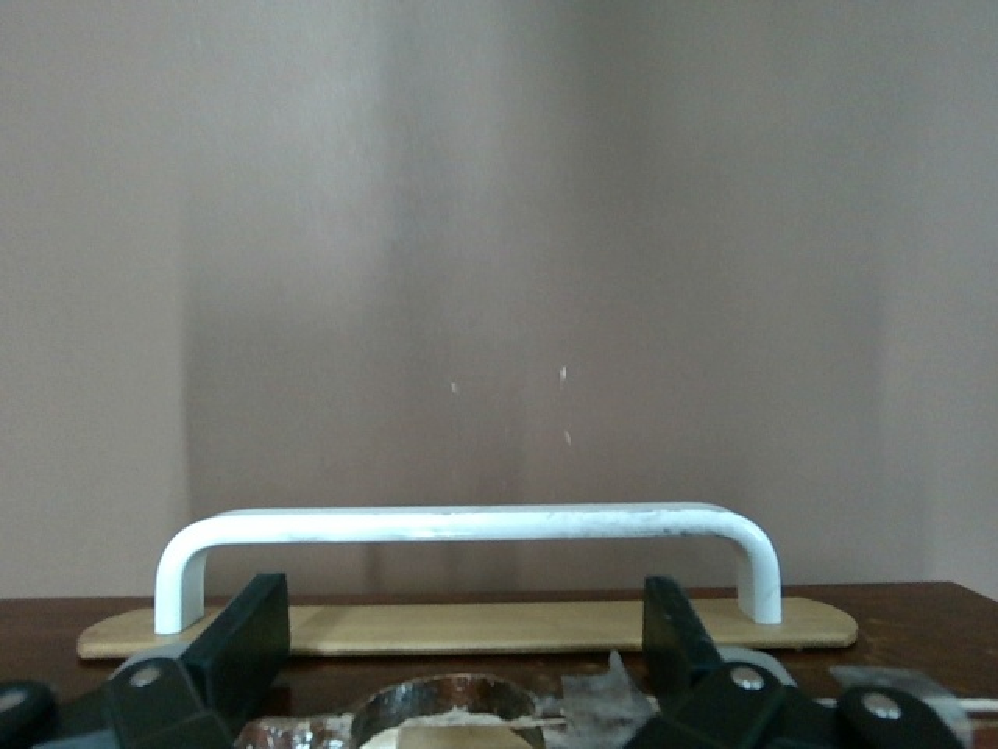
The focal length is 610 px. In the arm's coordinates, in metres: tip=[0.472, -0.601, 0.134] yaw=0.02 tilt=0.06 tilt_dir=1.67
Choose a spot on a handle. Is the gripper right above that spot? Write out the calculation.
Handle: at (468, 523)
Spot straight below the gripper: (468, 594)
Offset right in the image ≈ 0.000 m
Offset up in the image ≈ 0.022 m
Image right, in the arm's axes = (cos(yaw), sin(yaw)) = (cos(0.02), sin(0.02)) = (1.000, 0.020)
Image up, in the arm's axes = (-sin(yaw), cos(yaw)) = (-0.020, 1.000)
Move = offset right × image right + offset up × image up = 0.000 × (1.000, 0.020) + 0.022 × (-0.020, 1.000) = (0.000, 0.022) m
New position = tip + move = (0.472, -0.601) + (0.000, 0.022) = (0.472, -0.579) m
Length of the move = √(0.000² + 0.022²) = 0.022 m
Lined up (within 0.02 m)? 0.022 ≥ 0.02, so no
